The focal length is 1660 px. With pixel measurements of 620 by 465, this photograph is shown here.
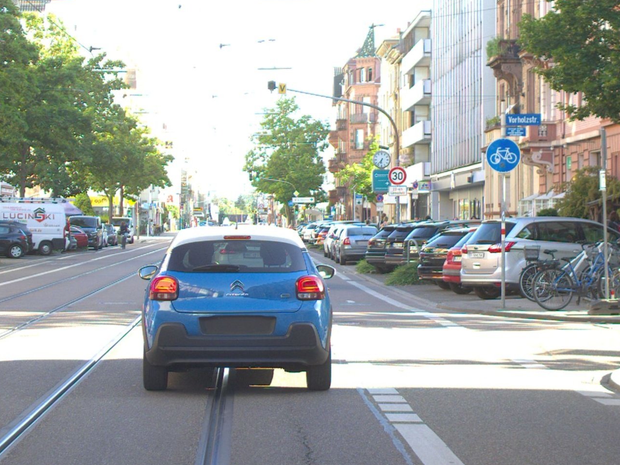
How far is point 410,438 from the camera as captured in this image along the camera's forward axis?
38.8ft

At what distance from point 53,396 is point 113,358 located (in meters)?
4.17

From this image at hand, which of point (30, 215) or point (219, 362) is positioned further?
point (30, 215)

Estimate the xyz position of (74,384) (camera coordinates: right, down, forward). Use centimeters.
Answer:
(-221, 142, 1557)

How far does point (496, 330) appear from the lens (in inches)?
912

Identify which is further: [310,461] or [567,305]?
[567,305]

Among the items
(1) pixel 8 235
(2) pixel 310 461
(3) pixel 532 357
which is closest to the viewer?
(2) pixel 310 461

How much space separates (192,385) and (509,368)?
12.9 feet

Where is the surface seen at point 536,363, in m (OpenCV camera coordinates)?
(2.50, 1.43, 18.42)

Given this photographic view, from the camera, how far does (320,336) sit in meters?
14.2

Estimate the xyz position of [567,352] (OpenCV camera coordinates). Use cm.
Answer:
(303, 141, 1970)

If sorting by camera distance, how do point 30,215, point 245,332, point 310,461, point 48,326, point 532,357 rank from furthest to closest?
point 30,215
point 48,326
point 532,357
point 245,332
point 310,461

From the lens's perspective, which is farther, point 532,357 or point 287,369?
point 532,357

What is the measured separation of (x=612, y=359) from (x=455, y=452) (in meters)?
8.30

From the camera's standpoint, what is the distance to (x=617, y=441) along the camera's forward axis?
1183cm

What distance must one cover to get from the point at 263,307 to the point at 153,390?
60.0 inches

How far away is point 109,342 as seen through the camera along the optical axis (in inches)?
819

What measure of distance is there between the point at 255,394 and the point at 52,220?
62.8 metres

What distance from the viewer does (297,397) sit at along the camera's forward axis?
1461 centimetres

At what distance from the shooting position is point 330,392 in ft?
47.6

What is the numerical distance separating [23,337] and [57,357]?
11.6 feet

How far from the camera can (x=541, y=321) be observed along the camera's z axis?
25.8 m

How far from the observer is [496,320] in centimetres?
2573
